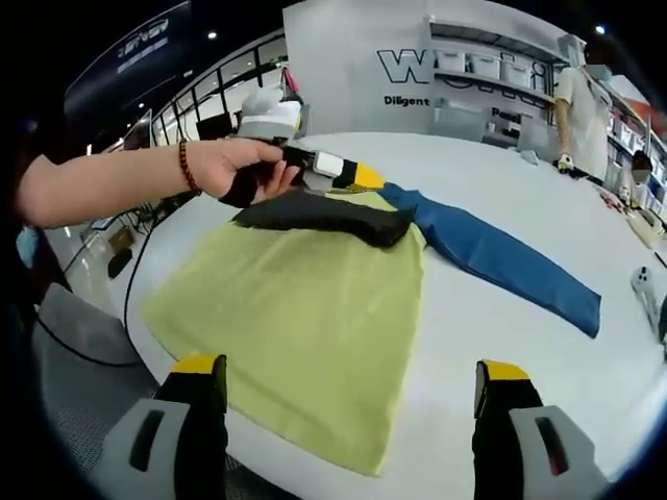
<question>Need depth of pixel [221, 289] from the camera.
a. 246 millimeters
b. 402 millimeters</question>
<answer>a</answer>
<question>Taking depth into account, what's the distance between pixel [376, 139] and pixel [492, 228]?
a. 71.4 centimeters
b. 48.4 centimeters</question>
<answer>a</answer>
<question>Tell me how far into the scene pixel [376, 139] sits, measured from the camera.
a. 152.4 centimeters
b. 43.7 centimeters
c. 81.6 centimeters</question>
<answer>c</answer>
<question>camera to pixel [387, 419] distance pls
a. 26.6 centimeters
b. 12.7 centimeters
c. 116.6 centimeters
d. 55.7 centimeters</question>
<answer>b</answer>
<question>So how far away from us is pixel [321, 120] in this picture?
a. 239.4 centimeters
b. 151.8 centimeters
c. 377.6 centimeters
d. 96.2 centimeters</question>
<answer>a</answer>
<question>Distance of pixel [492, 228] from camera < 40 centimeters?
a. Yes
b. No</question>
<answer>a</answer>
